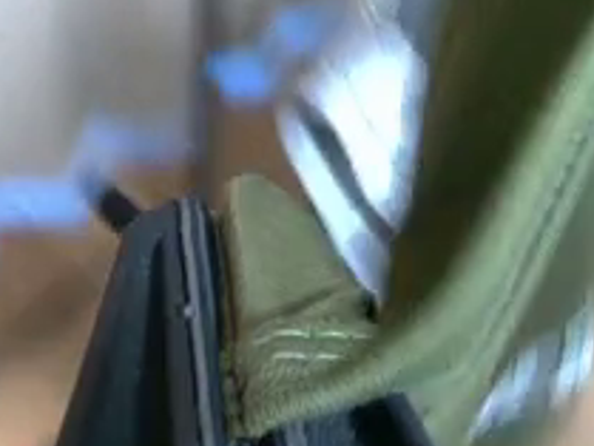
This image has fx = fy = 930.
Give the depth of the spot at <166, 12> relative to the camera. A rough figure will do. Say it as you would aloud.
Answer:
one hundred twelve centimetres
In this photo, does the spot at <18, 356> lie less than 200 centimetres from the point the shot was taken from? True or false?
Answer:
true
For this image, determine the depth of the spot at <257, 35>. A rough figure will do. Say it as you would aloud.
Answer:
one hundred thirty-three centimetres
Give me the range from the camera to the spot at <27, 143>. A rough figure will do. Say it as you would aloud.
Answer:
one hundred nine centimetres
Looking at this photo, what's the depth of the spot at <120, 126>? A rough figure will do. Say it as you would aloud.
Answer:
one hundred twenty-one centimetres
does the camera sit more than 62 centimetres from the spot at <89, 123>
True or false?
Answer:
true
